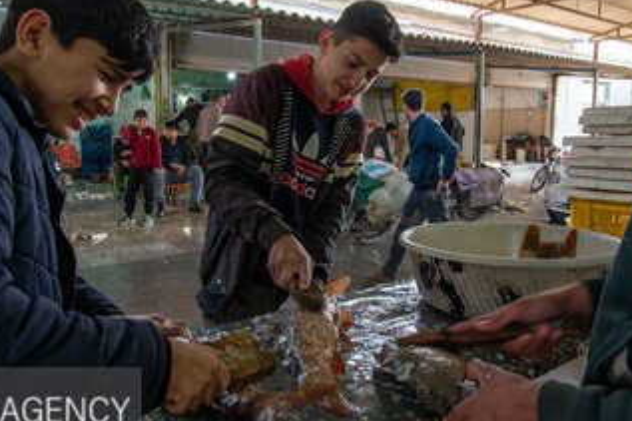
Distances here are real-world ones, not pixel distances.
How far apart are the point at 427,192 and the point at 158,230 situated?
413 cm

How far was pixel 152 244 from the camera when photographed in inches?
300

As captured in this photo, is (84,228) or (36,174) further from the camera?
(84,228)

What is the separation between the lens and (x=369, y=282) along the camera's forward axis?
6.36 meters

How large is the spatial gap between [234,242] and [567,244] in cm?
128

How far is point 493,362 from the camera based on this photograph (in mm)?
1517

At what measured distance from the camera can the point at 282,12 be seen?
28.7 feet

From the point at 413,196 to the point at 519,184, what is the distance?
28.8 ft

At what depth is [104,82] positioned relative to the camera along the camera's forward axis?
4.16ft

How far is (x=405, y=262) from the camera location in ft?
22.9

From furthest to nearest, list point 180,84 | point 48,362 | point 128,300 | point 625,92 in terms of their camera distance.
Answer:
1. point 625,92
2. point 180,84
3. point 128,300
4. point 48,362

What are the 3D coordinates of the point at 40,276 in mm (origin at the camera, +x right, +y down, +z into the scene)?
(-556, 130, 1137)

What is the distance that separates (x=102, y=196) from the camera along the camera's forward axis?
11377 mm

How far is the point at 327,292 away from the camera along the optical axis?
7.03ft

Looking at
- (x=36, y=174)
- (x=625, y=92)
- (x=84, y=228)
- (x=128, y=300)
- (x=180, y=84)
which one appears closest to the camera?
(x=36, y=174)

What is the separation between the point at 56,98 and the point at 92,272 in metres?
5.43

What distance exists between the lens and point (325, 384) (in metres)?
1.38

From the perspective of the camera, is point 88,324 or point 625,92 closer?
point 88,324

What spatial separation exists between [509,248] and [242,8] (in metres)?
7.01

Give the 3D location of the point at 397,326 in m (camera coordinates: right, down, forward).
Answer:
(0.27, 0.38, 1.86)

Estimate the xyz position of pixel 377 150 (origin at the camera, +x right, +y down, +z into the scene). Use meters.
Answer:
(1.12, -1.10, 10.00)

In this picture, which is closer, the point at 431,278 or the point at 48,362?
the point at 48,362

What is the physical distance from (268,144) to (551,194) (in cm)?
795
